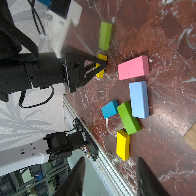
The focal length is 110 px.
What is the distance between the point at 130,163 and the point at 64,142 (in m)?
0.257

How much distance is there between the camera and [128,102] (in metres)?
0.226

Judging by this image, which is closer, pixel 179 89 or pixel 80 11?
pixel 179 89

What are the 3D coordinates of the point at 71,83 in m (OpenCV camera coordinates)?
(-0.047, -0.024, 0.209)

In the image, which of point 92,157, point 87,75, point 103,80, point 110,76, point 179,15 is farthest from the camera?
point 92,157

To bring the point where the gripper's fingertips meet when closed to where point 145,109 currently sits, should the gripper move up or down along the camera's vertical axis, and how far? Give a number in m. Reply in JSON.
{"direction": "up", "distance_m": 0.033}

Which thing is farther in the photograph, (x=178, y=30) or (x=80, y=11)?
(x=80, y=11)

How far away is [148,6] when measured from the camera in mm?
160

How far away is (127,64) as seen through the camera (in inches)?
7.69

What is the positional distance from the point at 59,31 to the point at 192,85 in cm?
21.4

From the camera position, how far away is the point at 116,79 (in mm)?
253

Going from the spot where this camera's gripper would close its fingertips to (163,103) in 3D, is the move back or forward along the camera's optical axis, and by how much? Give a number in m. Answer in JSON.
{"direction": "forward", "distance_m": 0.068}

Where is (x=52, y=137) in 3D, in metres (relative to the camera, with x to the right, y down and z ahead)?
(-0.159, 0.133, 0.418)

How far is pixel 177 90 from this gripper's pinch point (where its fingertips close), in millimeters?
127

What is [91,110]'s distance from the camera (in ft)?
1.292

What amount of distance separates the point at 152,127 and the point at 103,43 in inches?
7.69

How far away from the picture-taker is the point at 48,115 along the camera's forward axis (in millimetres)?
719

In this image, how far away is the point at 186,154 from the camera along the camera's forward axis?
0.146m

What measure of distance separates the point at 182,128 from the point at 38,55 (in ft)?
0.789

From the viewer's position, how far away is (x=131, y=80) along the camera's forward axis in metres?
0.214

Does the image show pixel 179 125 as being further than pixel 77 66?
No

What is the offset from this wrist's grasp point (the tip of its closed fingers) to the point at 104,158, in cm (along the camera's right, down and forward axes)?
(1.1, 13.8, 27.5)

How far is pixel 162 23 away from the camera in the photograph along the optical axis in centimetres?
14.6

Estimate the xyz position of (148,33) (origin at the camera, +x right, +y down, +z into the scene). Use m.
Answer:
(0.081, -0.095, 0.166)

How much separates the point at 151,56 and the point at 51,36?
0.567 feet

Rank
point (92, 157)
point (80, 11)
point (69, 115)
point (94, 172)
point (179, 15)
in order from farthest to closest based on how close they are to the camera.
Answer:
point (69, 115), point (94, 172), point (92, 157), point (80, 11), point (179, 15)

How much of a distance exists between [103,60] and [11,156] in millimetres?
354
